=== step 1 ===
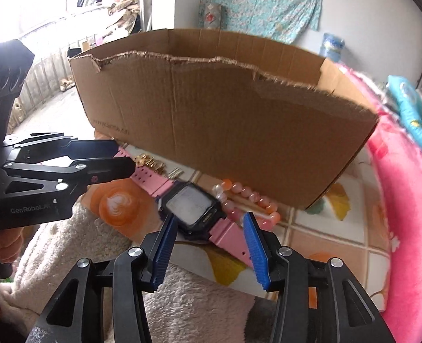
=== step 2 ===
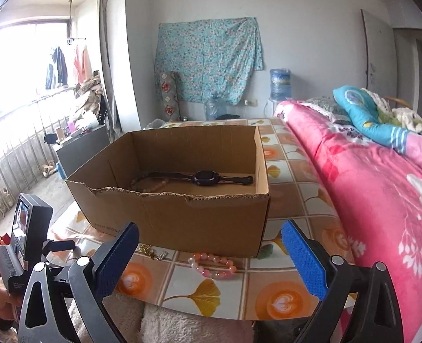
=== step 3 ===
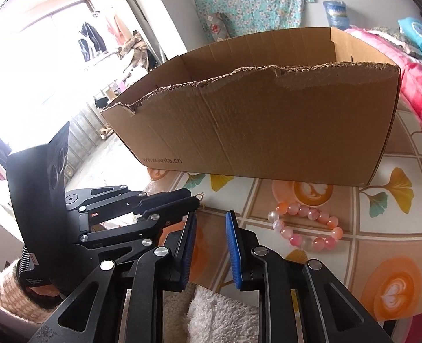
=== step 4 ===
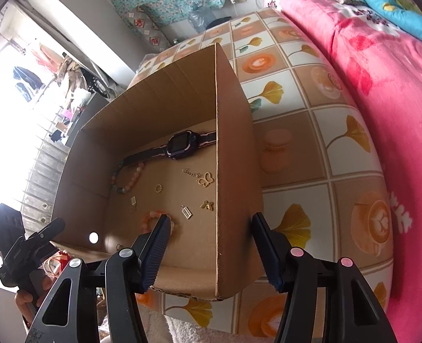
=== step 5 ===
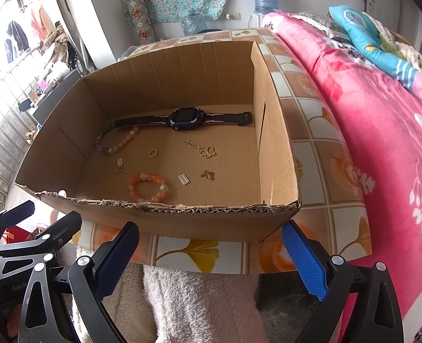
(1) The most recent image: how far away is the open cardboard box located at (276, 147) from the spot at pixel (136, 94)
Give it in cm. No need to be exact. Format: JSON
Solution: {"value_cm": 25}
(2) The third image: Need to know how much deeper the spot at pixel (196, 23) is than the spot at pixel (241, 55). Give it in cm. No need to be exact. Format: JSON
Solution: {"value_cm": 124}
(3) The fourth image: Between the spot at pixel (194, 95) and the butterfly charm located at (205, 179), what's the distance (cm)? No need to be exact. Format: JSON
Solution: {"value_cm": 11}
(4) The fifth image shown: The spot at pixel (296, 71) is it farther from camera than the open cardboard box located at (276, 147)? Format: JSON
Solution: {"value": true}
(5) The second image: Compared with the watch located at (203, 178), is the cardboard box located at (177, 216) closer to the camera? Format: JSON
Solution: {"value": true}
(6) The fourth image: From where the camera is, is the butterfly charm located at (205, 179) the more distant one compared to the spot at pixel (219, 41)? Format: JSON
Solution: {"value": false}
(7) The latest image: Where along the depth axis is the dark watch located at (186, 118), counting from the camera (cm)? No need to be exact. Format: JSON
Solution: {"value_cm": 25}
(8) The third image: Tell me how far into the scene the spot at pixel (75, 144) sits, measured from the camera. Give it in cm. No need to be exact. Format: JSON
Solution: {"value_cm": 185}
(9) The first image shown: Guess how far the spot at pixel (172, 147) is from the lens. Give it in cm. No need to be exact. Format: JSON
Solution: {"value_cm": 19}
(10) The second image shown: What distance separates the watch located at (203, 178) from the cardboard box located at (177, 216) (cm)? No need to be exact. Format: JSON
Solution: {"value_cm": 18}
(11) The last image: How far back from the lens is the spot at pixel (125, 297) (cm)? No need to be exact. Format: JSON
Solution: {"value_cm": 18}
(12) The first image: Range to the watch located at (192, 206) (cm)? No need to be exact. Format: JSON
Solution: {"value_cm": 16}
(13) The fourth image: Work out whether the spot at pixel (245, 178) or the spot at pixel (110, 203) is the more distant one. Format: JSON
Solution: {"value": "spot at pixel (110, 203)"}
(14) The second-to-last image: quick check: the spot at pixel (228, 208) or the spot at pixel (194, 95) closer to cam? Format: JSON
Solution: {"value": "spot at pixel (228, 208)"}
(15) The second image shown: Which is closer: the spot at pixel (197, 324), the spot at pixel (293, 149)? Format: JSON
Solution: {"value": "spot at pixel (197, 324)"}
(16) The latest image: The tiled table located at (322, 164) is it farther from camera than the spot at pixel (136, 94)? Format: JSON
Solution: {"value": false}
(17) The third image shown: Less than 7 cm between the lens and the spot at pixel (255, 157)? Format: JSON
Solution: {"value": false}
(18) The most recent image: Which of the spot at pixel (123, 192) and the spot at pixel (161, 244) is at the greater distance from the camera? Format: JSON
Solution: {"value": "spot at pixel (123, 192)"}
